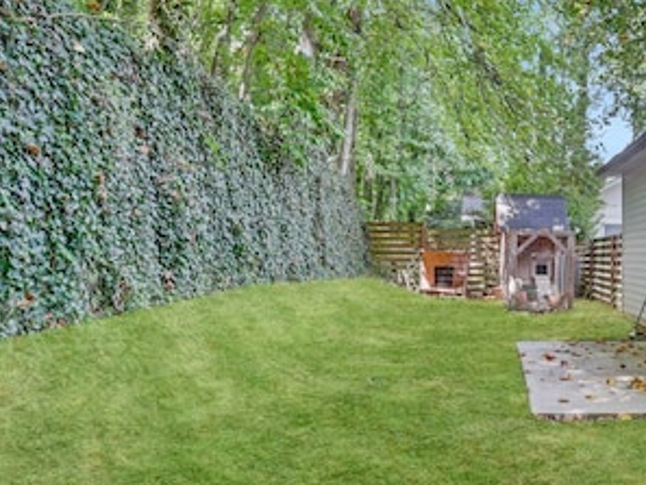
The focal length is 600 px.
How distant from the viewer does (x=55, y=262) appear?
14.1 feet

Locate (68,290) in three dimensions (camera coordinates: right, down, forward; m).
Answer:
(-1.60, 0.33, 4.42)

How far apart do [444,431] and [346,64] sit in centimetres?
900

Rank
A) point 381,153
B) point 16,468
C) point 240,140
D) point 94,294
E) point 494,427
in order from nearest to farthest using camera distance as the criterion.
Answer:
1. point 16,468
2. point 494,427
3. point 94,294
4. point 240,140
5. point 381,153

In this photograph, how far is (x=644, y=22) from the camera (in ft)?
18.1

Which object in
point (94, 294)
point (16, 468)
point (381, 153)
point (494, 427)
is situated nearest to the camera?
point (16, 468)

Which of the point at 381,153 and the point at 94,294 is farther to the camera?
the point at 381,153

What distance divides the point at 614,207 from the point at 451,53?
2151 centimetres

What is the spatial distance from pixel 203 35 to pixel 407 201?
1317cm

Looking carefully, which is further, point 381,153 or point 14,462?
point 381,153

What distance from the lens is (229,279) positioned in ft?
23.6

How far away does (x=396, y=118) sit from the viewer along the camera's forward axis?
18.5 meters

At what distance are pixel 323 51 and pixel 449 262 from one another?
6584 mm

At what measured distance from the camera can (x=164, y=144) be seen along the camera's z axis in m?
5.90

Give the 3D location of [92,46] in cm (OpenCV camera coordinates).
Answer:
(-160, -142, 495)

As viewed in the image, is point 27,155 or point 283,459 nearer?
point 283,459

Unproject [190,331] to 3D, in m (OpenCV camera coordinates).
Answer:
(-0.99, 0.72, 5.12)

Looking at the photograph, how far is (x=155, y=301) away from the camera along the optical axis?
5523 mm

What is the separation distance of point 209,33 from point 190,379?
5.61 meters

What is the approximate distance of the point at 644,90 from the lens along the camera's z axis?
13.2 meters

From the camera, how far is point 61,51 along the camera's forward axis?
15.0 feet

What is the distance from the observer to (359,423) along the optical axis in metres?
3.90

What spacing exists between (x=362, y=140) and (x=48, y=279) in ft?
48.0
